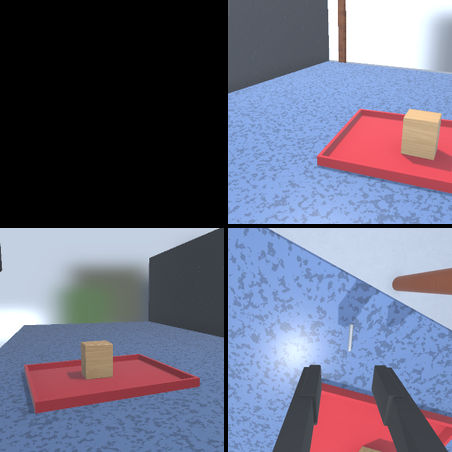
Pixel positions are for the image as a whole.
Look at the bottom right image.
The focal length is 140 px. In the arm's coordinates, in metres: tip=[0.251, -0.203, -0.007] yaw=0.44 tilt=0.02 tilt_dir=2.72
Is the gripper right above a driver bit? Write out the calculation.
Driver bit: at (350, 337)
Where the gripper would land: (343, 344)
Error right in the image ≈ 0.008 m
Error up in the image ≈ 0.010 m
Image right, in the arm's axes = (cos(yaw), sin(yaw)) = (cos(0.44), sin(0.44)) = (0.905, 0.426)
Image up, in the arm's axes = (-sin(yaw), cos(yaw)) = (-0.426, 0.905)
Move = error right × image right + error up × image up = 0.008 × (0.905, 0.426) + 0.010 × (-0.426, 0.905) = (0.003, 0.012) m
Goal = tip + move = (0.251, -0.203) + (0.003, 0.012) = (0.254, -0.191) m
Length of the move = √(0.003² + 0.012²) = 0.012 m
Lined up (within 0.02 m)? 0.012 < 0.02, so yes
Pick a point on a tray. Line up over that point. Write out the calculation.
Tray: at (360, 428)
Where the gripper would land: (343, 344)
Error right in the image ≈ 0.033 m
Error up in the image ≈ -0.146 m
Image right, in the arm's axes = (cos(yaw), sin(yaw)) = (cos(0.44), sin(0.44)) = (0.905, 0.426)
Image up, in the arm's axes = (-sin(yaw), cos(yaw)) = (-0.426, 0.905)
Move = error right × image right + error up × image up = 0.033 × (0.905, 0.426) + (-0.146) × (-0.426, 0.905) = (0.092, -0.118) m
Goal = tip + move = (0.251, -0.203) + (0.092, -0.118) = (0.343, -0.321) m
Length of the move = √(0.092² + (-0.118)²) = 0.150 m
Lined up before the move (within 0.02 m)? 0.150 ≥ 0.02, so no
